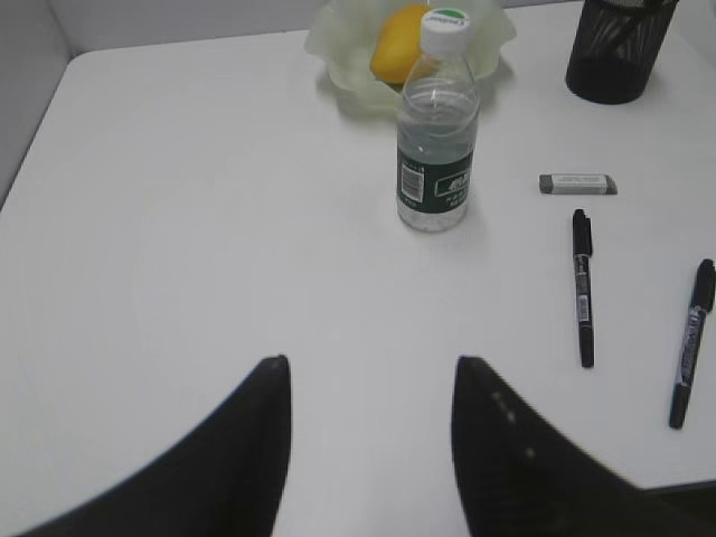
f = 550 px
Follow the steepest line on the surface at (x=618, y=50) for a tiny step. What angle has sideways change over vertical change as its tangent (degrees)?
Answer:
2
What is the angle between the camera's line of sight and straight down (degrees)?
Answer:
38
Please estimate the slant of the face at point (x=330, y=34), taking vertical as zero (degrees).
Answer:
38
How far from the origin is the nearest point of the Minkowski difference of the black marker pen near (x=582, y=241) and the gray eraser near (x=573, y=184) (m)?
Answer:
0.03
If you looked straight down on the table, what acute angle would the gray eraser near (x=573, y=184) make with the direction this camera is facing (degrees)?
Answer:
80
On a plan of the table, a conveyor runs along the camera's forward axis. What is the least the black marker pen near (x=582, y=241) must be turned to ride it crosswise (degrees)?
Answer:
77
